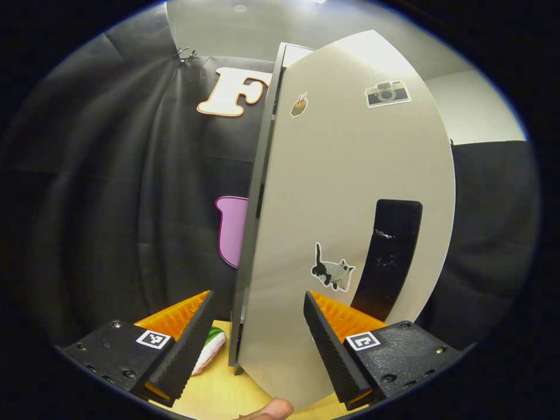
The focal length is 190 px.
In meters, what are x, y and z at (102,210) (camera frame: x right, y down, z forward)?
(-0.480, -0.001, 0.334)

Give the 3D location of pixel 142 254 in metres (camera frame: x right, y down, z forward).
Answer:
(-0.474, 0.175, 0.503)

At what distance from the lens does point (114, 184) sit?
0.376 meters

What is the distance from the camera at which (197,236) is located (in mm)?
629

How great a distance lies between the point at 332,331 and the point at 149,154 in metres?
0.713

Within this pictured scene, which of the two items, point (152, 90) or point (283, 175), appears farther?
point (152, 90)

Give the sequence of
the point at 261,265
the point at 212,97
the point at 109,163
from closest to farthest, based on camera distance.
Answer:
the point at 261,265, the point at 109,163, the point at 212,97

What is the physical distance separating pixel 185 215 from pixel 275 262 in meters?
0.490

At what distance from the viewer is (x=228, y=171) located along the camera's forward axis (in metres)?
0.627

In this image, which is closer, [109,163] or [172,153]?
[109,163]

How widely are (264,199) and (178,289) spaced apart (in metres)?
0.643

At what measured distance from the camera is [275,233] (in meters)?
0.265

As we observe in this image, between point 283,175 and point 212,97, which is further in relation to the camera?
point 212,97

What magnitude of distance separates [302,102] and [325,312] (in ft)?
0.993

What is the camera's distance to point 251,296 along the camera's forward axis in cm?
29.1

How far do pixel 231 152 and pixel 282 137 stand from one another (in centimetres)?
39.6

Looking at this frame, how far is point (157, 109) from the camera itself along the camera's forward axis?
0.496 metres

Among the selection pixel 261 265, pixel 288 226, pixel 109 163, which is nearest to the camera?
pixel 288 226

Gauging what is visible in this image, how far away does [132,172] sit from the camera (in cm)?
44.2

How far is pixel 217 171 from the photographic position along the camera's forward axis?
619 millimetres

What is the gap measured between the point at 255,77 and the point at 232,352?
1.062 metres

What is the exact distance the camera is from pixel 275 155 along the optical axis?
0.285 metres

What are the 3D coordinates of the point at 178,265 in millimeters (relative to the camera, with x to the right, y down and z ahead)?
(-387, 246, 614)
